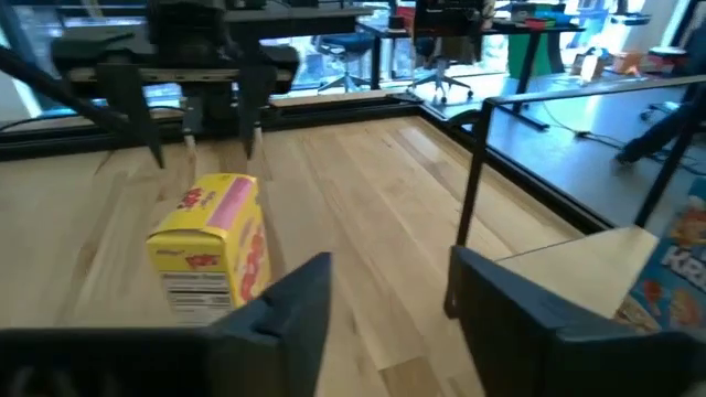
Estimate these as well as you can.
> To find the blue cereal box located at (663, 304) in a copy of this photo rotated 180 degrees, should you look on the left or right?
left
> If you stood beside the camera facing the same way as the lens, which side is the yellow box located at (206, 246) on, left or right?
left
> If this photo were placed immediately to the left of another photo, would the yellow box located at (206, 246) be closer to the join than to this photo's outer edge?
no
